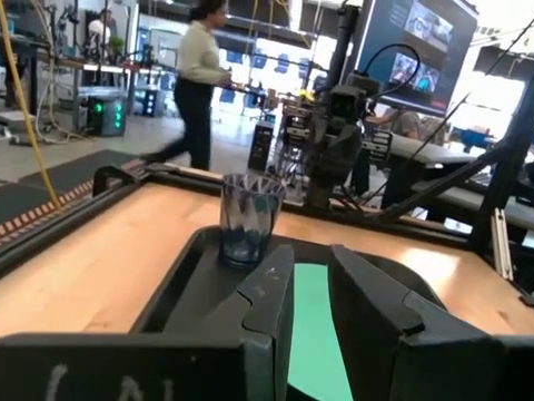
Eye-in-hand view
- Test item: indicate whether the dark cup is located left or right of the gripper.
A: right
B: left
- B: left
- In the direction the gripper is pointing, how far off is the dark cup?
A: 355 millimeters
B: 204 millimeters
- A: 355 millimeters
